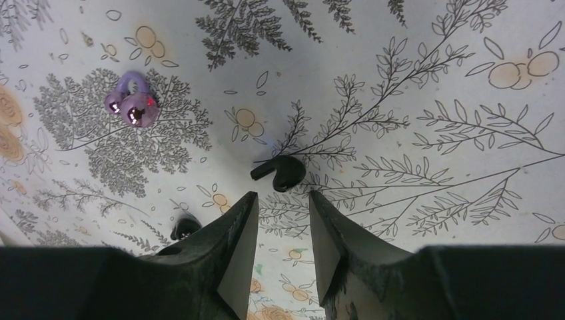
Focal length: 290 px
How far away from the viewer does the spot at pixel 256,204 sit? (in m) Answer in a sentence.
Measured from the camera, the spot at pixel 256,204 is 0.141 m away.
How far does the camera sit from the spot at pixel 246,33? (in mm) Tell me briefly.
The spot at pixel 246,33 sits 119 mm from the camera.
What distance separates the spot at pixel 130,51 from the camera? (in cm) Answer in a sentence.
Looking through the camera, the spot at pixel 130,51 is about 14.2 cm away.
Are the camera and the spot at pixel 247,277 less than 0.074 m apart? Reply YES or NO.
NO
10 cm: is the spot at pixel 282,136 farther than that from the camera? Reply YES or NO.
YES
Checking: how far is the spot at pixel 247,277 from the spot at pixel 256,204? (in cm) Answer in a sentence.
A string stretched from the spot at pixel 247,277 to the spot at pixel 256,204 would measure 3.7 cm.
